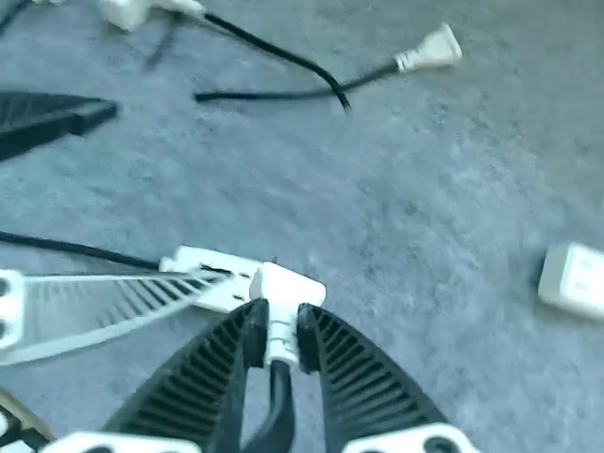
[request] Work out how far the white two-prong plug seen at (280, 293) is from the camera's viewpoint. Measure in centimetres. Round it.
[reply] It's roughly 14 cm from the lens.
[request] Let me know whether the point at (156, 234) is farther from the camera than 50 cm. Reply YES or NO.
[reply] NO
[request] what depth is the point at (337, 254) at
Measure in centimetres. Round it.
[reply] The point at (337, 254) sits about 24 cm away.
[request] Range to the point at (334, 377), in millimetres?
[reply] I'd estimate 96 mm.
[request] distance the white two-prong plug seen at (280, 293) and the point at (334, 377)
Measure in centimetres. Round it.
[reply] They're about 5 cm apart.
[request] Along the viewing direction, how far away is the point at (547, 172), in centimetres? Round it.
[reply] I'd estimate 25 cm.
